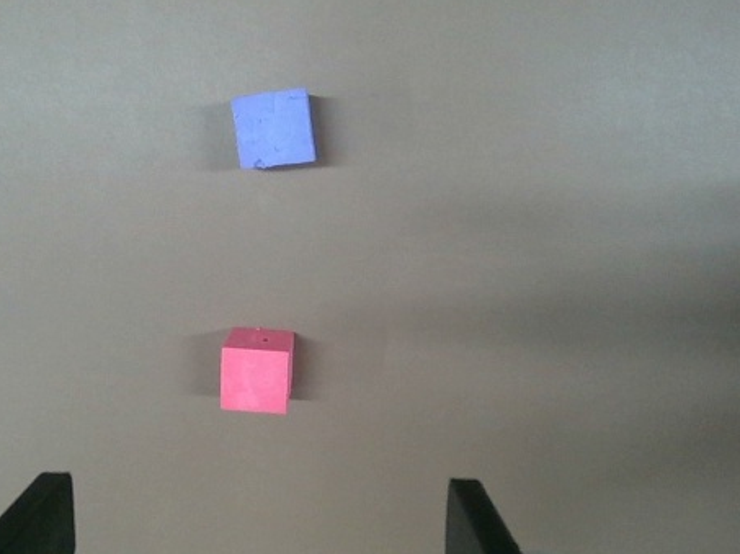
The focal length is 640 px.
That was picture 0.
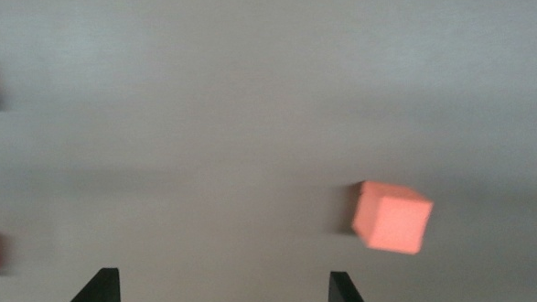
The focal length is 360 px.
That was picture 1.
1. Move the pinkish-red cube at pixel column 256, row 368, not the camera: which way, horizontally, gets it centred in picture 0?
Right.
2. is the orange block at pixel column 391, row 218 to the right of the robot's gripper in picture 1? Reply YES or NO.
YES.
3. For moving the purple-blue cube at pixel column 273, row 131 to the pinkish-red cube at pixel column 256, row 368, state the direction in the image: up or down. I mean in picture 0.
Down.
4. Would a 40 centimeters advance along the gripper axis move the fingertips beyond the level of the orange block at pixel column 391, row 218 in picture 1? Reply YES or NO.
YES.
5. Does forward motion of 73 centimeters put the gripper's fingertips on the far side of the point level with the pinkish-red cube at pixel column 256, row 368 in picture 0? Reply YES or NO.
YES.
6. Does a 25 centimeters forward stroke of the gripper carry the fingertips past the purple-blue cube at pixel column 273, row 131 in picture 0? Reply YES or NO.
NO.
